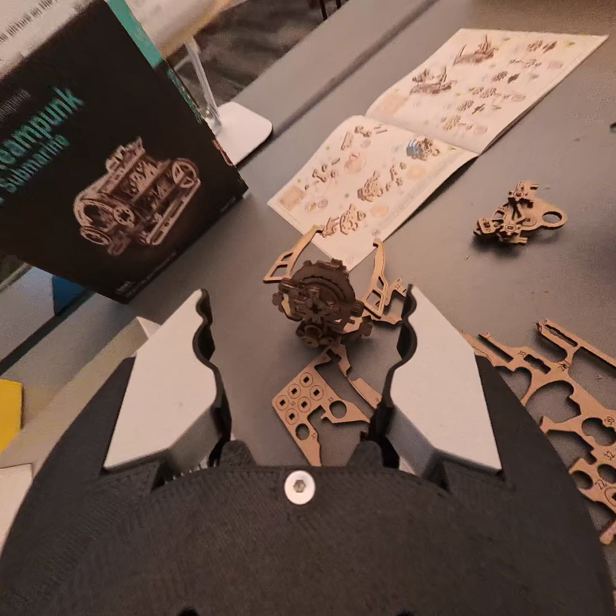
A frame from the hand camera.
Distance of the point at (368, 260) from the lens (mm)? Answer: 218 millimetres
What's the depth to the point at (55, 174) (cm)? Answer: 19.9 centimetres
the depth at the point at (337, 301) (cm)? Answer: 15.2 centimetres
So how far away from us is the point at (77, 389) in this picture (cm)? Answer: 23.9 centimetres
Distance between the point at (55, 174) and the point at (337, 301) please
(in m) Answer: 0.238 metres
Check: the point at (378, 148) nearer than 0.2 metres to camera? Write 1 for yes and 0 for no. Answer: 0
